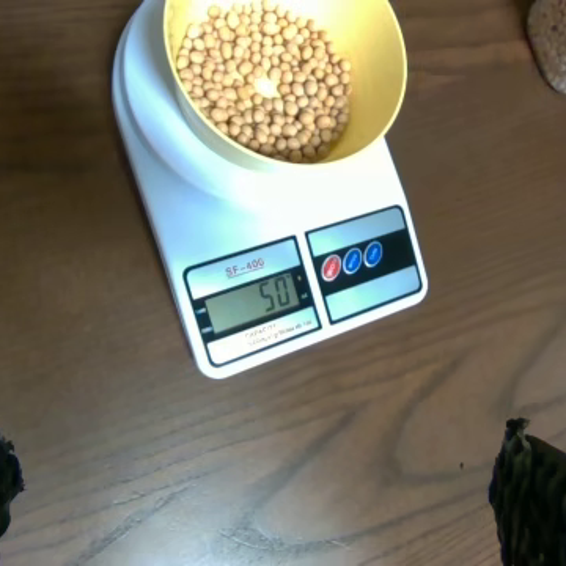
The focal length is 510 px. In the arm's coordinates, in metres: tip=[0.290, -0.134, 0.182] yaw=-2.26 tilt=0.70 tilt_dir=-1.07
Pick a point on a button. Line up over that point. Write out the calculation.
Button: at (374, 250)
Spot straight below the gripper: (151, 408)
Offset right in the picture ≈ 0.124 m
Offset up in the picture ≈ 0.092 m
Picture right, in the arm's axes = (cos(yaw), sin(yaw)) = (cos(-2.26), sin(-2.26)) = (-0.636, -0.772)
Picture up, in the arm's axes = (-sin(yaw), cos(yaw)) = (0.772, -0.636)
Move = offset right × picture right + offset up × picture up = 0.124 × (-0.636, -0.772) + 0.092 × (0.772, -0.636) = (-0.008, -0.154) m
New position = tip + move = (0.290, -0.134) + (-0.008, -0.154) = (0.282, -0.288) m
Distance to move = √((-0.008)² + (-0.154)²) = 0.154 m
Lined up to begin with (within 0.02 m)? 0.154 ≥ 0.02, so no
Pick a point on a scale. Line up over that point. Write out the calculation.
Scale: at (288, 244)
Spot straight below the gripper: (151, 408)
Offset right in the picture ≈ 0.068 m
Offset up in the picture ≈ 0.090 m
Picture right, in the arm's axes = (cos(yaw), sin(yaw)) = (cos(-2.26), sin(-2.26)) = (-0.636, -0.772)
Picture up, in the arm's axes = (-sin(yaw), cos(yaw)) = (0.772, -0.636)
Move = offset right × picture right + offset up × picture up = 0.068 × (-0.636, -0.772) + 0.090 × (0.772, -0.636) = (0.026, -0.110) m
New position = tip + move = (0.290, -0.134) + (0.026, -0.110) = (0.316, -0.244) m
Distance to move = √(0.026² + (-0.110)²) = 0.113 m
Lined up to begin with (within 0.02 m)? 0.113 ≥ 0.02, so no
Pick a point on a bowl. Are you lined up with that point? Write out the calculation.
Bowl: at (360, 25)
Spot straight below the gripper: (151, 408)
Offset right in the picture ≈ 0.092 m
Offset up in the picture ≈ 0.200 m
Picture right, in the arm's axes = (cos(yaw), sin(yaw)) = (cos(-2.26), sin(-2.26)) = (-0.636, -0.772)
Picture up, in the arm's axes = (-sin(yaw), cos(yaw)) = (0.772, -0.636)
Move = offset right × picture right + offset up × picture up = 0.092 × (-0.636, -0.772) + 0.200 × (0.772, -0.636) = (0.096, -0.198) m
New position = tip + move = (0.290, -0.134) + (0.096, -0.198) = (0.386, -0.332) m
Distance to move = √(0.096² + (-0.198)²) = 0.220 m
Lined up (within 0.02 m)? 0.220 ≥ 0.02, so no
